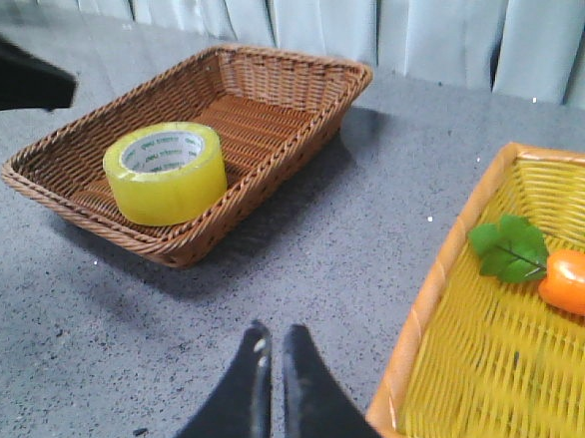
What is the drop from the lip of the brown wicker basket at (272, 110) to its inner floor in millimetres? 56
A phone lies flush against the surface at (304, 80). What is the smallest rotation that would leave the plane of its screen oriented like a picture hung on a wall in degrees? 18
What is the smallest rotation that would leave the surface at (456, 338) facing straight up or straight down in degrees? 59
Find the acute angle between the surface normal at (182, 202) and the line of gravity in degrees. 87
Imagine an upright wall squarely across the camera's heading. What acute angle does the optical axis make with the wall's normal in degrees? 40
